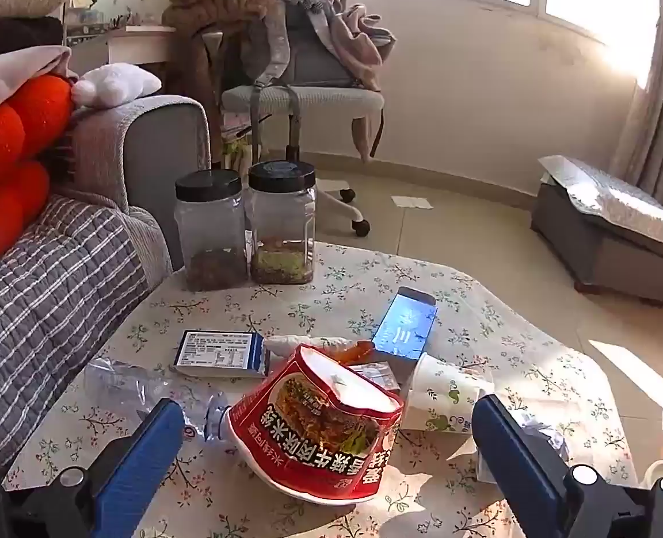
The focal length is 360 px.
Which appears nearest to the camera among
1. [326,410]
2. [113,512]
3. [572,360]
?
[113,512]

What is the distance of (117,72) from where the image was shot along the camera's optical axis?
0.401m

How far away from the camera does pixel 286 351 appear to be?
1.229ft

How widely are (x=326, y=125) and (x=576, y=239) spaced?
4.365 feet

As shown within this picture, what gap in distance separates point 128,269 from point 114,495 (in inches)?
16.85

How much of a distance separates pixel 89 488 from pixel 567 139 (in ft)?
6.626

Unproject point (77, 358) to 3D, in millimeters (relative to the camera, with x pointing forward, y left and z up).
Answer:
(340, 309, -101)

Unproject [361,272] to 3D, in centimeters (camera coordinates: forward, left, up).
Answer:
(54.5, -4.5, -0.6)

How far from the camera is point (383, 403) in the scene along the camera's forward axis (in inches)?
8.84

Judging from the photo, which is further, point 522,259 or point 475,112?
point 475,112

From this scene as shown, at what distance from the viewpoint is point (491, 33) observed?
4.290 ft

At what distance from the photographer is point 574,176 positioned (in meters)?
1.043

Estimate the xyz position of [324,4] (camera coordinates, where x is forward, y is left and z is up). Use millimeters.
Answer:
(932, 21, 880)

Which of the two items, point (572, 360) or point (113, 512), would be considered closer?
point (113, 512)

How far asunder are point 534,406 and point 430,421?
0.479ft

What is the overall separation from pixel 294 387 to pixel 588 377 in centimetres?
40.1

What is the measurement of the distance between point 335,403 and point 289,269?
1.019 ft

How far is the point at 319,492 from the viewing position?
0.701ft

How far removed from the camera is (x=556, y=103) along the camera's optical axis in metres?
1.376

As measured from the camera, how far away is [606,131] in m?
1.341

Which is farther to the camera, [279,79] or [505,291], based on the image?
[505,291]

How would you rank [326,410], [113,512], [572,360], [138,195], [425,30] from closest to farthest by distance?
1. [113,512]
2. [326,410]
3. [572,360]
4. [138,195]
5. [425,30]

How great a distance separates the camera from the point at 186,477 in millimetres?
253
